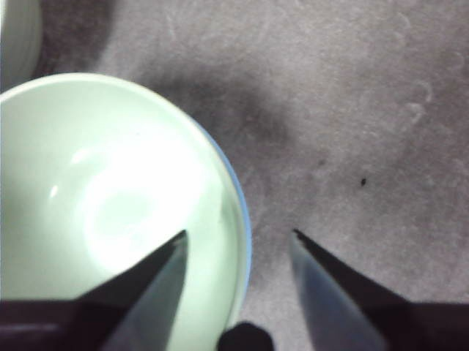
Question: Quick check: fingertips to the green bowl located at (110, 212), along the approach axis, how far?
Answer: about 2.1 inches

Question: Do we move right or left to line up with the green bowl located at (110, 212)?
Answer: left

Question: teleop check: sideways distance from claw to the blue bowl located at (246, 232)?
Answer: right 0.1 inches

